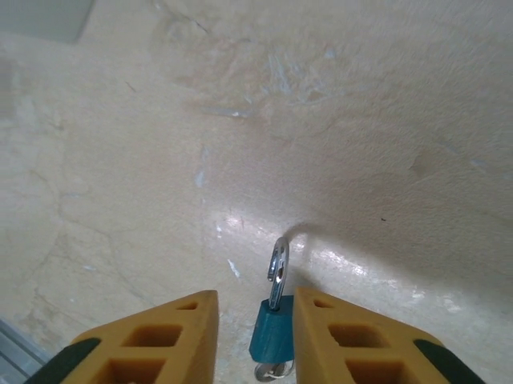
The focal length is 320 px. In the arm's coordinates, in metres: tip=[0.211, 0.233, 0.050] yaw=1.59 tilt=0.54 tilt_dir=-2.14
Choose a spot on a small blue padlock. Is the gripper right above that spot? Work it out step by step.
Small blue padlock: at (275, 334)
Going straight down, the gripper lands at: (289, 269)
Gap right in the image ≈ -0.003 m
Gap up in the image ≈ -0.024 m
Image right, in the arm's axes = (cos(yaw), sin(yaw)) = (cos(1.59), sin(1.59)) = (-0.019, 1.000)
Image up, in the arm's axes = (-sin(yaw), cos(yaw)) = (-1.000, -0.019)
Move = gap right * image right + gap up * image up = -0.003 * (-0.019, 1.000) + (-0.024) * (-1.000, -0.019) = (0.024, -0.003) m
Goal = tip + move = (0.211, 0.233) + (0.024, -0.003) = (0.235, 0.230) m
Length of the move = sqrt(0.024^2 + (-0.003)^2) = 0.024 m
Lined up (within 0.02 m)? 0.024 >= 0.02, so no
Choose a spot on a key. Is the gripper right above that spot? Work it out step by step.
Key: at (276, 372)
Going straight down, the gripper lands at: (289, 269)
Gap right in the image ≈ -0.008 m
Gap up in the image ≈ -0.054 m
Image right, in the arm's axes = (cos(yaw), sin(yaw)) = (cos(1.59), sin(1.59)) = (-0.019, 1.000)
Image up, in the arm's axes = (-sin(yaw), cos(yaw)) = (-1.000, -0.019)
Move = gap right * image right + gap up * image up = -0.008 * (-0.019, 1.000) + (-0.054) * (-1.000, -0.019) = (0.054, -0.007) m
Goal = tip + move = (0.211, 0.233) + (0.054, -0.007) = (0.265, 0.226) m
Length of the move = sqrt(0.054^2 + (-0.007)^2) = 0.054 m
Lined up (within 0.02 m)? 0.054 >= 0.02, so no
